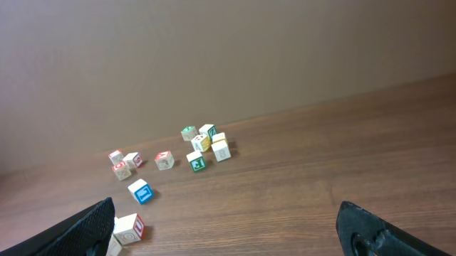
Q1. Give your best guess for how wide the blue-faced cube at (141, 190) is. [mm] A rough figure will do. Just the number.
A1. 34

